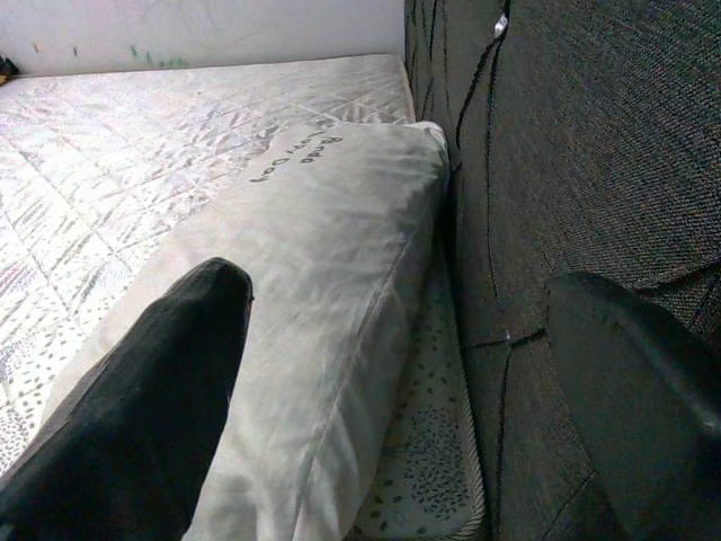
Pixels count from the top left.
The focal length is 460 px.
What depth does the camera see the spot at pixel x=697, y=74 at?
12.6 centimeters.
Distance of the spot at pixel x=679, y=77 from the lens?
13.3 centimeters.
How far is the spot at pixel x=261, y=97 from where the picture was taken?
118.0 centimeters.
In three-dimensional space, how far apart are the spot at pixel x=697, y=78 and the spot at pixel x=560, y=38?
10.5 centimeters.
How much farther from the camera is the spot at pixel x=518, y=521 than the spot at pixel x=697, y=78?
19.0 centimeters.
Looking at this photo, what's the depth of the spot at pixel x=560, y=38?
21.5 centimeters.
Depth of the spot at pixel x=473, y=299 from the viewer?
43.8 centimeters.
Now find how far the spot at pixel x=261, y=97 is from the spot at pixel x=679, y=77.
116.5 centimeters.
